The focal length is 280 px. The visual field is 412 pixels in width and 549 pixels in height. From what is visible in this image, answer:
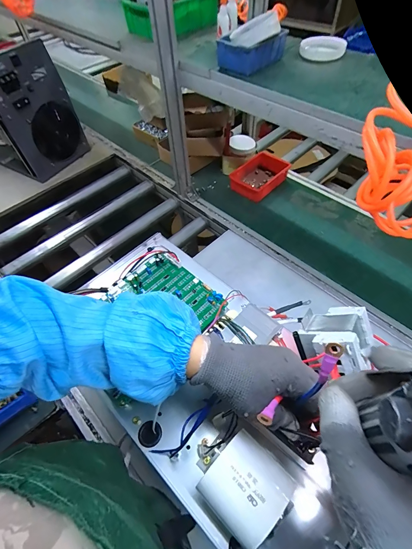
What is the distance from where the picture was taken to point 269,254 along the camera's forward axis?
82.5 centimetres

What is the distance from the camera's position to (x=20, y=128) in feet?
3.148

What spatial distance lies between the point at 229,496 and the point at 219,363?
0.425ft

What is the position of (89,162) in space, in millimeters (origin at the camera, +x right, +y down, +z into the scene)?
(-467, -450, 1137)

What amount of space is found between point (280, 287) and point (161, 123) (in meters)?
0.821

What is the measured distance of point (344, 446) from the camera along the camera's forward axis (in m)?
0.149

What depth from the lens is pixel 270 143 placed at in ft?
3.933

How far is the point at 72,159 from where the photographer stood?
1106 millimetres

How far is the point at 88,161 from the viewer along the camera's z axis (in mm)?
1137

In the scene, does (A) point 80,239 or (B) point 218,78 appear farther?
(A) point 80,239

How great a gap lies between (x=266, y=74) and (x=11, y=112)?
800mm

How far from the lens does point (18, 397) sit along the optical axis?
1.875 feet

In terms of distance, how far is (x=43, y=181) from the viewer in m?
1.045

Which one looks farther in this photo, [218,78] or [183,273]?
[218,78]

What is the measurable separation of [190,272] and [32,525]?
1.181ft

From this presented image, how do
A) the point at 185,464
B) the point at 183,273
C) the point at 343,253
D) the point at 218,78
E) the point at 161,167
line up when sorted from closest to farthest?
the point at 185,464
the point at 183,273
the point at 218,78
the point at 343,253
the point at 161,167

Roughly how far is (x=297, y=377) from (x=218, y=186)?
86.1cm

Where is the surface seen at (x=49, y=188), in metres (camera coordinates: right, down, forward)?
(-0.589, -0.324, 1.071)

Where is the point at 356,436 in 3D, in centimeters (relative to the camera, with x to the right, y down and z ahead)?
(8.0, 8.6, 15.1)

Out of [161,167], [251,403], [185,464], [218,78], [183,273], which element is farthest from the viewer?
[161,167]

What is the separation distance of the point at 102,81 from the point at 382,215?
168.3cm

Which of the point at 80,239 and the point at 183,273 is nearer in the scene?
the point at 183,273

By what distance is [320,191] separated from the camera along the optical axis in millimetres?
987
